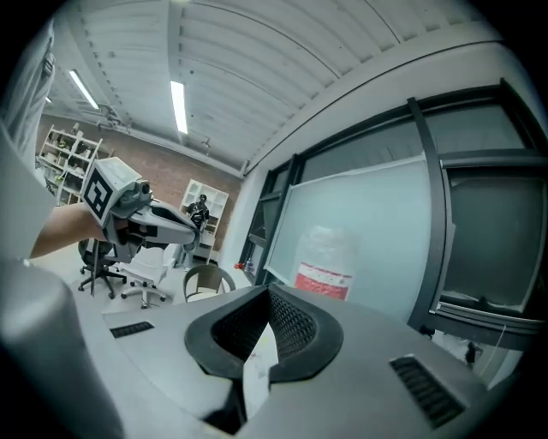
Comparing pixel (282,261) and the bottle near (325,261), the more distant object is pixel (282,261).
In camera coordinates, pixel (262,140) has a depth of 7.4 ft.
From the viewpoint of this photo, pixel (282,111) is 5.0 ft away.
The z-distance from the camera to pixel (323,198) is 4.3 ft.
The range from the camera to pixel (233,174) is 10.6 ft.
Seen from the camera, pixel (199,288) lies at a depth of 4.1 ft.
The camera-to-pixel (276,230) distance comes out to 6.1 ft.
